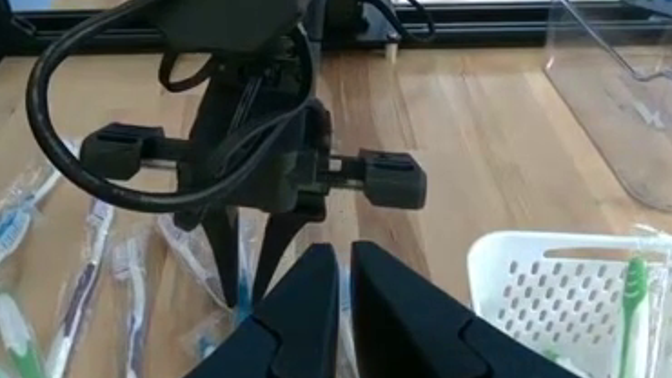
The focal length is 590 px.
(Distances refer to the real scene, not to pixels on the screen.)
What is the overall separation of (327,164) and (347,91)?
0.831 ft

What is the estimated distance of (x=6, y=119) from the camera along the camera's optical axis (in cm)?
51.1

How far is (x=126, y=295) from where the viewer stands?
36.6 centimetres

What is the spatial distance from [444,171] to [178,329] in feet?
0.773

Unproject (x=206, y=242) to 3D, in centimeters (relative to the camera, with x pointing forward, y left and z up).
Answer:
(40.4, 9.0, -3.7)

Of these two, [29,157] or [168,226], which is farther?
[29,157]

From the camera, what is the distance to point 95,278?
0.374m

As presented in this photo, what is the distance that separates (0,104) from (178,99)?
16.9cm

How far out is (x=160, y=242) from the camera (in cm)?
40.4

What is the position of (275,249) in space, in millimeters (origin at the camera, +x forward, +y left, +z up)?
(327, 34, -33)

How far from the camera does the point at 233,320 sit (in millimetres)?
357

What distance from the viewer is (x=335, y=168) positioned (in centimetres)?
31.7

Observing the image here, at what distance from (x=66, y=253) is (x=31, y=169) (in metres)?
0.106

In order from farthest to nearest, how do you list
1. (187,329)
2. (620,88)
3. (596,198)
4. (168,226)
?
(620,88), (596,198), (168,226), (187,329)

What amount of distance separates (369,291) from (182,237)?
33.6 centimetres

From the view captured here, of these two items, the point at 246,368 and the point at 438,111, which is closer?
the point at 246,368

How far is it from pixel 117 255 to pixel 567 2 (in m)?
0.431

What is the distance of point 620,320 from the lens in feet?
0.937

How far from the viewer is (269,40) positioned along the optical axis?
0.696 feet

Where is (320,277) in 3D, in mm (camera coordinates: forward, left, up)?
(87, 2, -13)

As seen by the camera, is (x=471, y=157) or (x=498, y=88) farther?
(x=498, y=88)

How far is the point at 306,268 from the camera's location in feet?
0.303

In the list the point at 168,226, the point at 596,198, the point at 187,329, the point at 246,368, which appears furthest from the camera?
the point at 596,198
